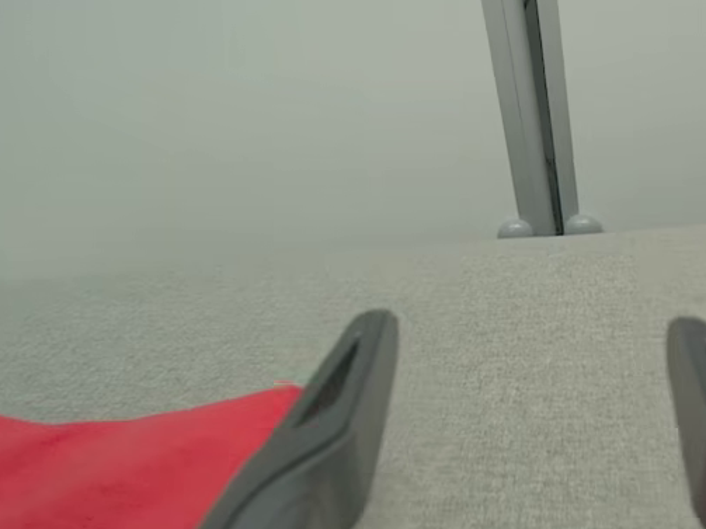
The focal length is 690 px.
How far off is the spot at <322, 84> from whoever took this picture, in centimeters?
71.8 centimeters.
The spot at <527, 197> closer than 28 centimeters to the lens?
No.
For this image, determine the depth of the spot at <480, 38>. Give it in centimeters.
63.8 centimeters.
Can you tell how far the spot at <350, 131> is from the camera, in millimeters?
730 millimeters.
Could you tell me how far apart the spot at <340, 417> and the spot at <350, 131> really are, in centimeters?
66.2 centimeters.
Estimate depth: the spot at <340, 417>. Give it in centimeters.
8.6 centimeters.
